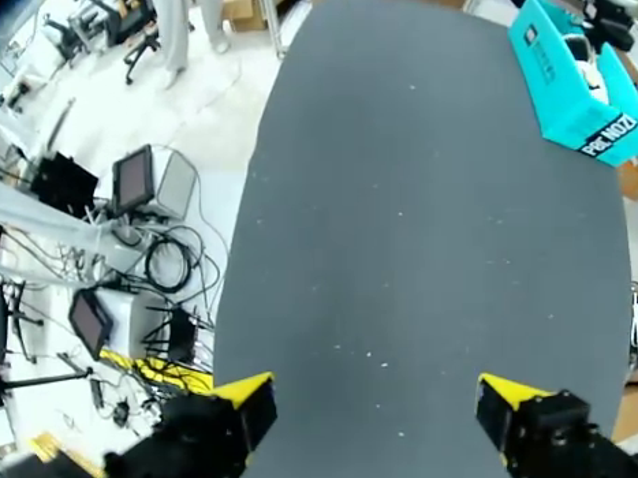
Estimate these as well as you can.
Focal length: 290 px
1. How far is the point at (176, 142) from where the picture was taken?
approx. 1311 mm
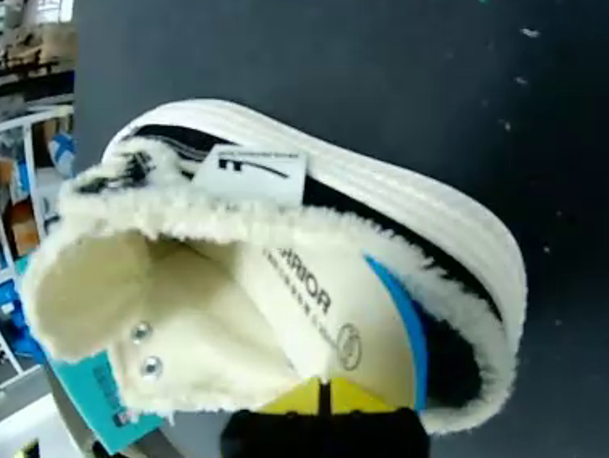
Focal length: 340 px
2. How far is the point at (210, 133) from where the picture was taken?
approx. 144 mm
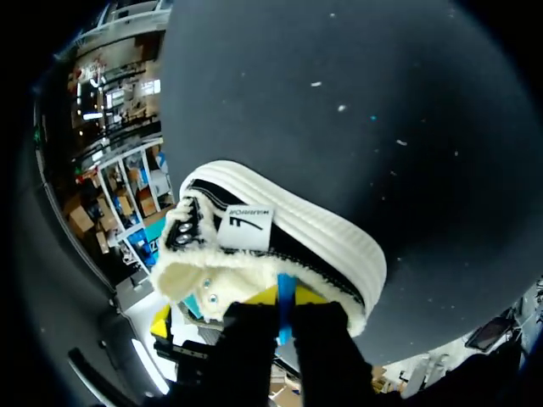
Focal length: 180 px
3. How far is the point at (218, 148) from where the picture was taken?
approx. 193 mm
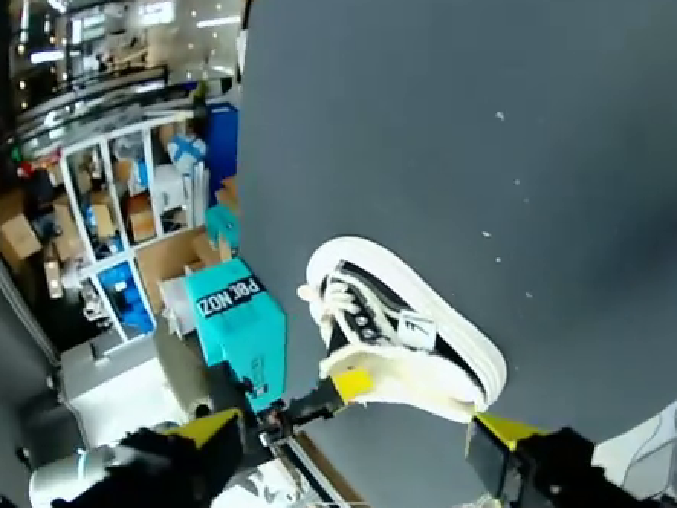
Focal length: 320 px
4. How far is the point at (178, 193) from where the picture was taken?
approx. 2336 mm
